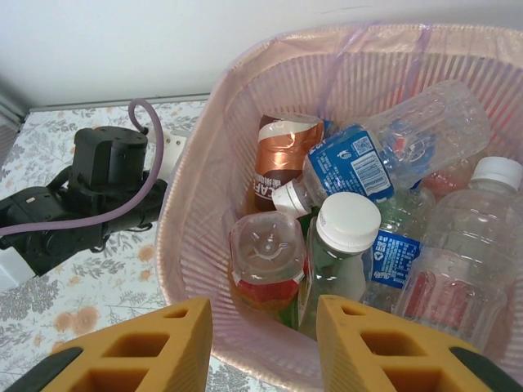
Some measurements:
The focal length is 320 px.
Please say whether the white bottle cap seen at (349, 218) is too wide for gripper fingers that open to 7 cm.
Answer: No
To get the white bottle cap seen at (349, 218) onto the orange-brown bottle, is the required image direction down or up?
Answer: Up
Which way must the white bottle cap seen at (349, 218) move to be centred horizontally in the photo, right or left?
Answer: Left
